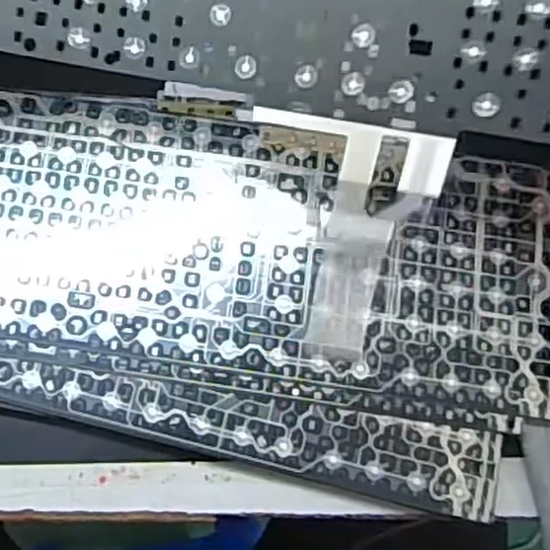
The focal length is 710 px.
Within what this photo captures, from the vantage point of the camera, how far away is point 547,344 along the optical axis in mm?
361

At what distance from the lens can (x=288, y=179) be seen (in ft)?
1.150

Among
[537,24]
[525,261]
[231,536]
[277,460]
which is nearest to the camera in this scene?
[537,24]

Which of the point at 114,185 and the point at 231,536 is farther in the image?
the point at 231,536

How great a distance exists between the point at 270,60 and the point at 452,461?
0.642ft

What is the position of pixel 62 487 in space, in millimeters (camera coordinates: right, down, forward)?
(-98, 98, 319)

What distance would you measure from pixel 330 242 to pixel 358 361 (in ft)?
0.188

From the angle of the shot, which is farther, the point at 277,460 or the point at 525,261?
the point at 525,261

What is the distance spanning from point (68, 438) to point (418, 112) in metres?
0.208

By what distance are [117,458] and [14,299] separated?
8.8cm

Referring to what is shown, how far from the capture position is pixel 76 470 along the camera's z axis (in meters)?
0.321

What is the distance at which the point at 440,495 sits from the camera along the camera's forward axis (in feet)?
1.108

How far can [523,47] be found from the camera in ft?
0.960

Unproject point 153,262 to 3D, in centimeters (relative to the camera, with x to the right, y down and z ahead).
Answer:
(-5.8, -0.6, 33.2)

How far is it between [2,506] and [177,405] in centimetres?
9.2

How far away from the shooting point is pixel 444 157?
11.98 inches

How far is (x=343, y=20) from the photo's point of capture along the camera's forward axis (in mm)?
294

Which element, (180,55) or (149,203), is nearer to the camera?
(180,55)

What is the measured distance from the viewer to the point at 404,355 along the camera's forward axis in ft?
1.134

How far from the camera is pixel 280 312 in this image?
1.112 ft

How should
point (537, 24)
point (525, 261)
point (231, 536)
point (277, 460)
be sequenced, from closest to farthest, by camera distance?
1. point (537, 24)
2. point (277, 460)
3. point (525, 261)
4. point (231, 536)

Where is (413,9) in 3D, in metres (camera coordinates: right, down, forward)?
(0.052, -0.104, 0.292)

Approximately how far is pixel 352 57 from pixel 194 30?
0.066m
